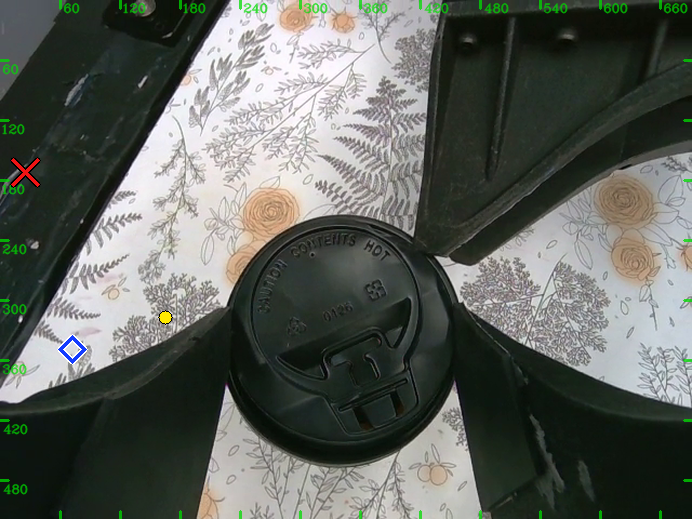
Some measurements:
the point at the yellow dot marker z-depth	27.3 centimetres
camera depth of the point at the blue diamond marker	27.0 centimetres
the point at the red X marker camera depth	31.4 centimetres
